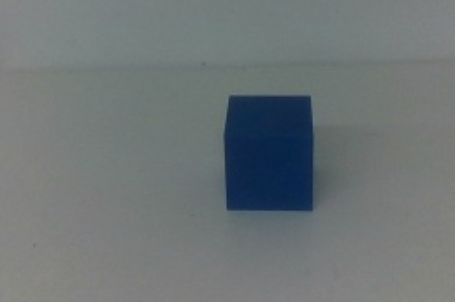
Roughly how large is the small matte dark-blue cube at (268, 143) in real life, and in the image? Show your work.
Physical size ≈ 6.5 cm
Endpoints: (268, 97), (268, 209)
Size in the image = 209 − 97 = 112 px
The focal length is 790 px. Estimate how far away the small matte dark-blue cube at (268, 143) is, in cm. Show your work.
Depth = focal length × physical size ÷ size in the image = 790 × 6.5 ÷ 112 = 45.8 cm
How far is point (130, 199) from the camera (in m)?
0.47
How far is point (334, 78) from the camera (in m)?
0.61
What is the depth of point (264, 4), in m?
0.61
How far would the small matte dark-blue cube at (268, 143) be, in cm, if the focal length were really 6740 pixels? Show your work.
Depth = focal length × physical size ÷ size in the image = 6740 × 6.5 ÷ 112 = 391.2 cm
